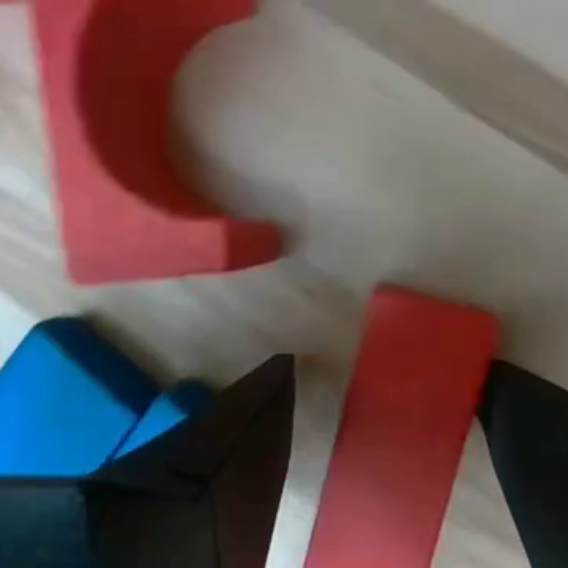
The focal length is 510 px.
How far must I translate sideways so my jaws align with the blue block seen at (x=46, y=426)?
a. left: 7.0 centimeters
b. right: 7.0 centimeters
a
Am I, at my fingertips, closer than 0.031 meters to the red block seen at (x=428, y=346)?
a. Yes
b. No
a
